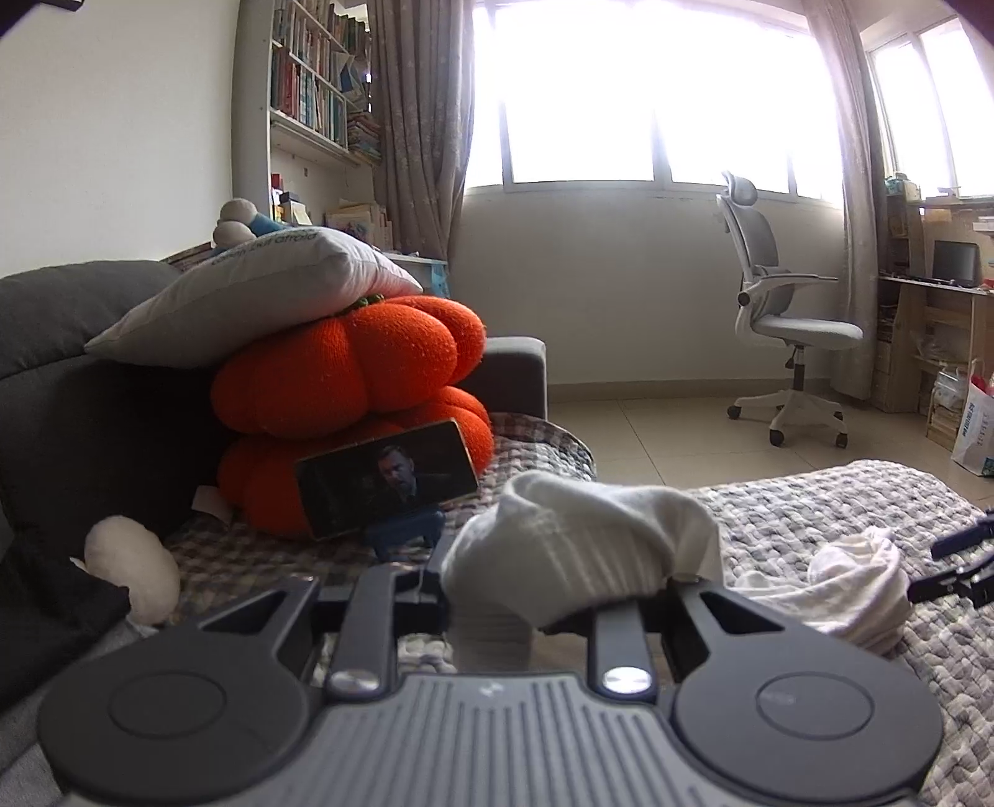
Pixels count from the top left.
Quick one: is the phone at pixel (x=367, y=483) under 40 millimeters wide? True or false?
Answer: False
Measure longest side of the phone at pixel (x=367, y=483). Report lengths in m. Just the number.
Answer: 0.161
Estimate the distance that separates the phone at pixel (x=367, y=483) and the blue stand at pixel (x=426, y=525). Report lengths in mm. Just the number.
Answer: 66
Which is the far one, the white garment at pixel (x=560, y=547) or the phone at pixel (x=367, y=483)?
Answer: phone
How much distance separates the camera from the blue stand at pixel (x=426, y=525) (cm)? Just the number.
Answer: 39.8
